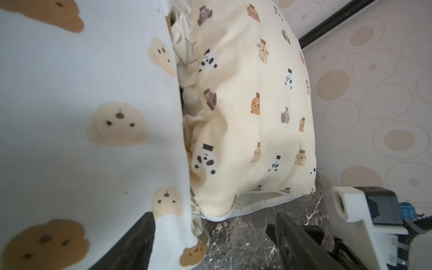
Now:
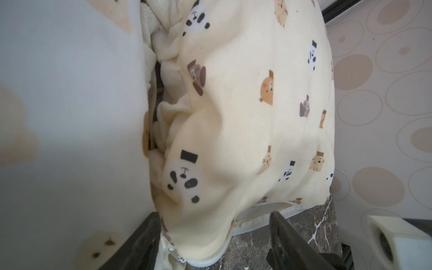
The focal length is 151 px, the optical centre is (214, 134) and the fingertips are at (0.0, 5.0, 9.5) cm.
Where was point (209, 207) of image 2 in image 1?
[221, 177]
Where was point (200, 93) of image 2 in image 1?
[212, 108]
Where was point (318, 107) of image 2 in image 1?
[296, 115]
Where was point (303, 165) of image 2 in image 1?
[288, 160]
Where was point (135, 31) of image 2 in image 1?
[177, 76]
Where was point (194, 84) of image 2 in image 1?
[208, 103]
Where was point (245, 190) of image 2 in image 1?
[244, 173]
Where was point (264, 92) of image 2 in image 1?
[253, 106]
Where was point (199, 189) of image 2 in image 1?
[215, 166]
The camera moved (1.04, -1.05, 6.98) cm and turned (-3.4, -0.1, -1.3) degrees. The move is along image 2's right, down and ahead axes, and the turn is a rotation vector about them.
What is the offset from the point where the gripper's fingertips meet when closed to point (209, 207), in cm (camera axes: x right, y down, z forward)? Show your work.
In image 1: (221, 177)
Lens distortion: small
With the camera's turn undone = (221, 177) rotated by (3.4, 0.1, 1.3) degrees = (220, 168)
Parallax in y = 168 - 207 = -39 px
Pixels from centre = 168 - 134 = 34 px
Depth = (focal length * move down - pixels from centre * move ahead) / parallax = (151 * (-1.05) - 34 * 6.98) / (-39) = (-158.55 - 237.32) / (-39) = -395.87 / (-39) = 10.2 cm
Right of the camera ≈ -0.4 cm
Down from the camera ≈ 4.6 cm
From the fingertips = (right, down, depth) - fingertips = (-0.4, 4.6, 10.2) - (0.0, 5.0, 9.5) = (-0.4, -0.4, 0.7) cm
Between the fingers? maybe
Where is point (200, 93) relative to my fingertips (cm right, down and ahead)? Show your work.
In image 1: (212, 108)
Lens distortion: small
With the camera's turn undone = (212, 108) rotated by (3.4, 0.1, 1.3) degrees = (213, 99)
Parallax in x = 213 - 200 = 13 px
Pixels from centre = 213 - 214 = -1 px
Depth = (focal length * move right - pixels from centre * move ahead) / parallax = (151 * 1.04 - (-1) * 6.98) / 13 = (157.04 - (-6.98)) / 13 = 164.02 / 13 = 12.6 cm
Right of the camera ≈ -1.2 cm
Down from the camera ≈ -3.2 cm
From the fingertips = (right, down, depth) - fingertips = (-1.2, -3.2, 12.6) - (0.0, 5.0, 9.5) = (-1.2, -8.2, 3.1) cm
Between the fingers? no
